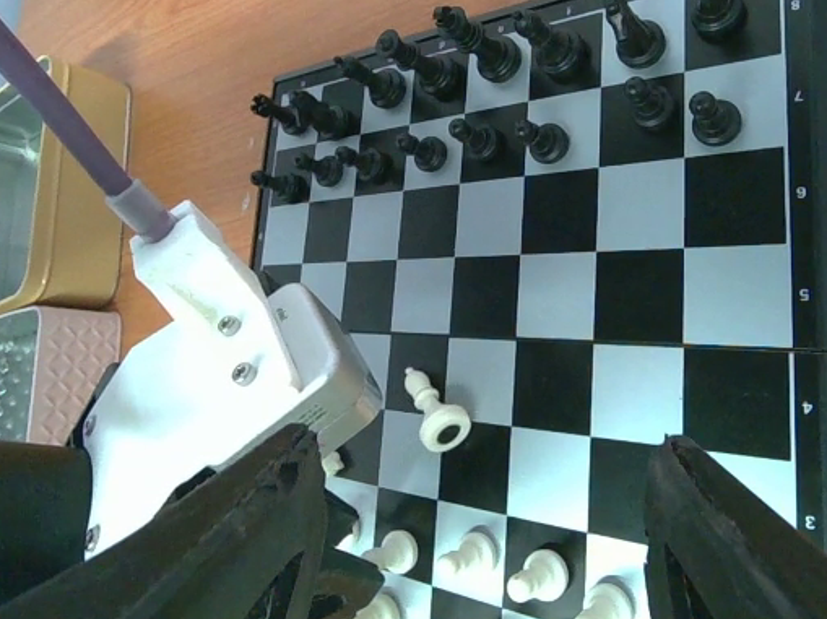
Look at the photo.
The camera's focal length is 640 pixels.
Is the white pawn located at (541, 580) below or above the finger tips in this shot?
below
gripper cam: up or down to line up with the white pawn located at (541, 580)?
down
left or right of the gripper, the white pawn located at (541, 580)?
right
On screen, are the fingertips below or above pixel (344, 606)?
above
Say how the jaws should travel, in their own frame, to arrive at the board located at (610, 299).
right by 0.042 m, down by 0.049 m, forward by 0.120 m
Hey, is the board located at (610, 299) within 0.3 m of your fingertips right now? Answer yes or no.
yes
